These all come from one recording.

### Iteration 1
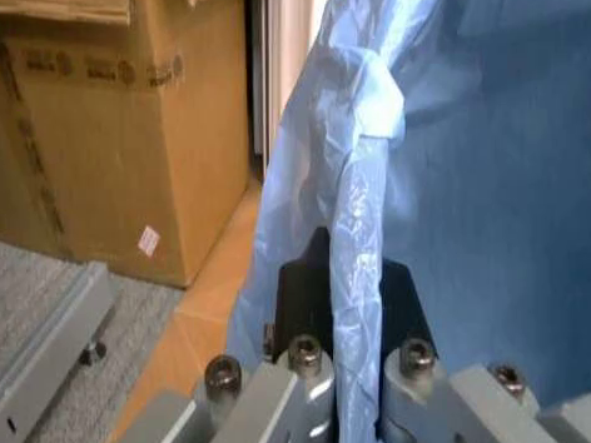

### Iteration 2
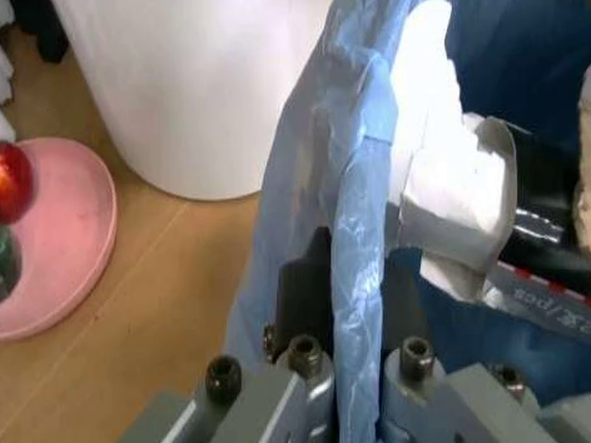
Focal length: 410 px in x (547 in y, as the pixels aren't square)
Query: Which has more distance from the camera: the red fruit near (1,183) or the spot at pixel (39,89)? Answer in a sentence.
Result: The spot at pixel (39,89) is further.
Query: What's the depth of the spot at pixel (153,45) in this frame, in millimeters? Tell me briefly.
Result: Estimated at 389 mm.
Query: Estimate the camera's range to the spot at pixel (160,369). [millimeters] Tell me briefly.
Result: 450 mm or so.
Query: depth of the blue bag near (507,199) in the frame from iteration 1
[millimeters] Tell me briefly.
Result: 196 mm from the camera.
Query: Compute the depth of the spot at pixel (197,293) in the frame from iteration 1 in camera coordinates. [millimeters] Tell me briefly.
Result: Looks like 775 mm.
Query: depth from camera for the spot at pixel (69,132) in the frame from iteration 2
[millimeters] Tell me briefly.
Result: Somewhere near 585 mm.
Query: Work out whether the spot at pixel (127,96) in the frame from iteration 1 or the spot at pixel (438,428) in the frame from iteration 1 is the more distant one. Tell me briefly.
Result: The spot at pixel (127,96) in the frame from iteration 1.
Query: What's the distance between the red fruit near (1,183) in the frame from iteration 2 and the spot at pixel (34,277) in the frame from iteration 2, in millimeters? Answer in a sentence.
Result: That's roughly 88 mm.
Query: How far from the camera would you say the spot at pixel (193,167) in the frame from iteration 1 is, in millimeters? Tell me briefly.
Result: Looks like 737 mm.
